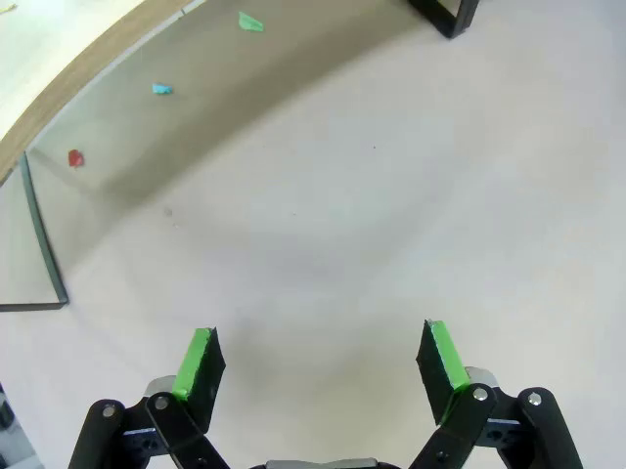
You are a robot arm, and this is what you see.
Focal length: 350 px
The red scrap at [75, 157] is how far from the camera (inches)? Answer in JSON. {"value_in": 10.9}
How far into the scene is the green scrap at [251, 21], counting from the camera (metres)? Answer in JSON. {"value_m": 0.265}
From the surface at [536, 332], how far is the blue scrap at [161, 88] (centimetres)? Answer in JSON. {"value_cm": 35.8}
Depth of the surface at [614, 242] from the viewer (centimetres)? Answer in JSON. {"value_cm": 21.1}
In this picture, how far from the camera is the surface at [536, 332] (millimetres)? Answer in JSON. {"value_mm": 215}
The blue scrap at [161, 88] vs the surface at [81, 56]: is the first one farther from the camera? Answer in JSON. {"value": true}
